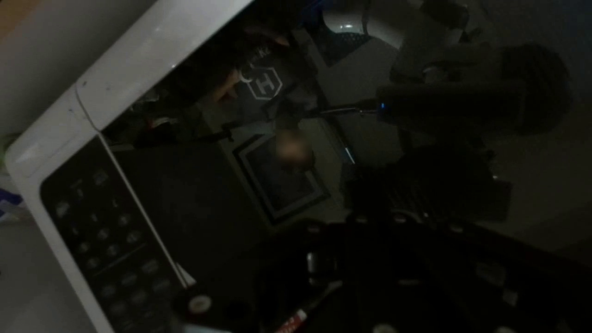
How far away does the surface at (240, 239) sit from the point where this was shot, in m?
0.229 m or so.

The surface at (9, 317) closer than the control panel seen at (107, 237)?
No.

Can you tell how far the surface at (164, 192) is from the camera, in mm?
Roughly 229 mm.

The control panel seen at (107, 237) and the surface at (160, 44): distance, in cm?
About 14.1 cm apart.

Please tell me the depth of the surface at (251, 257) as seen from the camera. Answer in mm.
The depth is 104 mm.

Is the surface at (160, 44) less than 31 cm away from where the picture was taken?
Yes.

